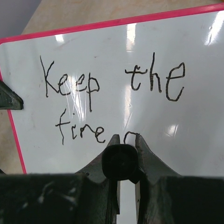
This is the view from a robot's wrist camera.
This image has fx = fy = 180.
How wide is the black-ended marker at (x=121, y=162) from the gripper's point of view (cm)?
1.6 cm
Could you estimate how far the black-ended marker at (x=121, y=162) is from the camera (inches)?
3.2 in
